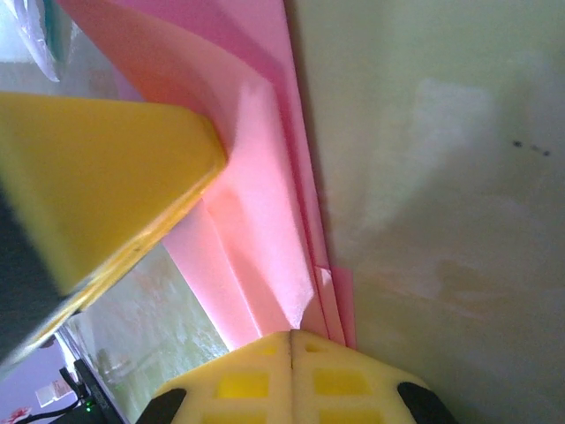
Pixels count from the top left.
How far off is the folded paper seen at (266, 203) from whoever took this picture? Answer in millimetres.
86

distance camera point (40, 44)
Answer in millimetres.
181

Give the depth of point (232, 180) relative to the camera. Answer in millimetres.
93

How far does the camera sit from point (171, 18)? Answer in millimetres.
92

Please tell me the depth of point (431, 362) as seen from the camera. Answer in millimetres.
66

